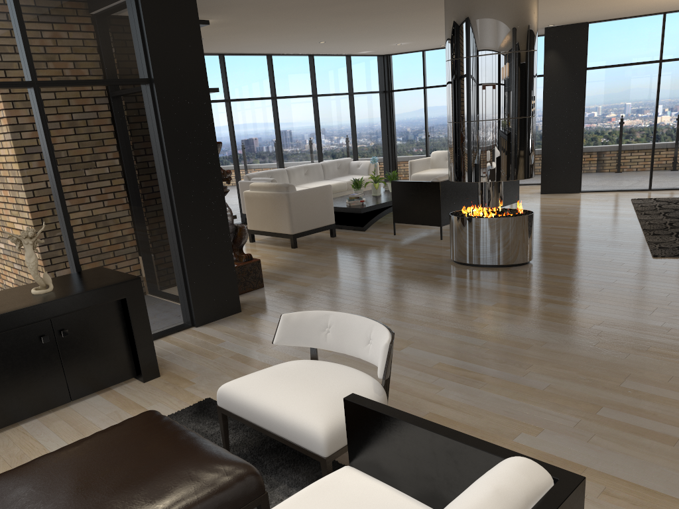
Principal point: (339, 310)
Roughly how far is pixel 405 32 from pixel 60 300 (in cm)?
715

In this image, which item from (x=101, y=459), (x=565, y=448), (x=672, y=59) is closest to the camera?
(x=101, y=459)

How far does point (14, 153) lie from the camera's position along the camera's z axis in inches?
157

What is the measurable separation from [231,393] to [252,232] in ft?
19.1

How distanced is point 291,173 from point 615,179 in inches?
221

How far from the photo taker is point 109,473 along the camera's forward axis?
2.16 metres

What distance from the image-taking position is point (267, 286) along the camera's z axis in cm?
620

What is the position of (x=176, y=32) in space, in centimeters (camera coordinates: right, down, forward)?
(-127, -216, 455)

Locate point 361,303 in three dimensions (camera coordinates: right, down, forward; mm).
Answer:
(198, -61, 5375)

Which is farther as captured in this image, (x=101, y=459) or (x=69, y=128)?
(x=69, y=128)

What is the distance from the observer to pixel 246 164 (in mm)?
10086

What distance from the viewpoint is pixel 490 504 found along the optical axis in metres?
1.33

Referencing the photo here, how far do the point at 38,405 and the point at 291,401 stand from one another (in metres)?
1.98

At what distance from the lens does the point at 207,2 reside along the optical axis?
5.38 meters

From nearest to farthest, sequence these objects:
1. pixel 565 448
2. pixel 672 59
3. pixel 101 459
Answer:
pixel 101 459, pixel 565 448, pixel 672 59

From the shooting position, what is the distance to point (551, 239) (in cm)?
715

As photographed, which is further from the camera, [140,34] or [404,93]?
[404,93]

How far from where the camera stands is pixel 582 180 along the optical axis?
1030 cm

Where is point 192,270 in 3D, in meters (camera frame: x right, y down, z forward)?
(-1.26, -0.34, 5.00)

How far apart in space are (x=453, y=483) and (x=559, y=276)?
14.4 ft

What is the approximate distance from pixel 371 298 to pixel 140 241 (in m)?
2.11

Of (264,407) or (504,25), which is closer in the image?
(264,407)

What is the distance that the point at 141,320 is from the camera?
4.00 metres
